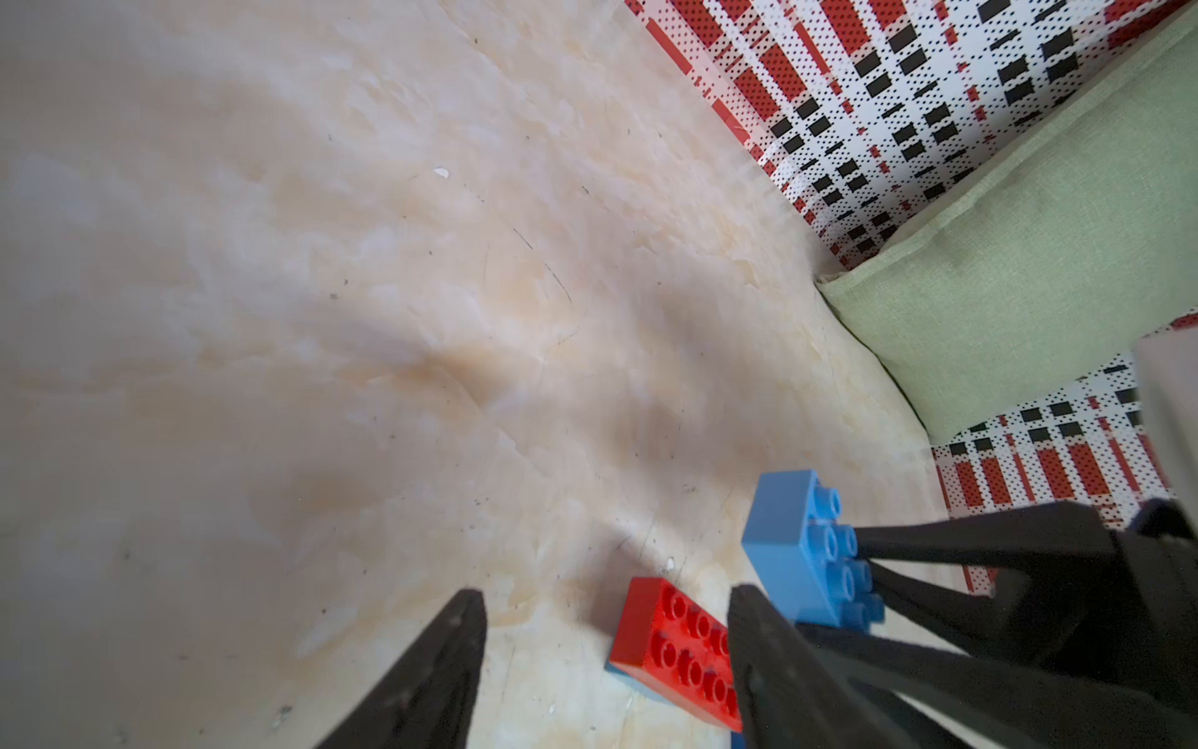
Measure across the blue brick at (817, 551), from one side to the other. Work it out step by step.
Real size: about 3.7 cm
Edge pixels: (758, 576), (855, 536)
Apparent size = sqrt((855 - 758)^2 + (576 - 536)^2) = 105 px
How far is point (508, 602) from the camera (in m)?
0.166
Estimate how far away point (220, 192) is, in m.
0.142
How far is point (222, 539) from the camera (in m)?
0.118
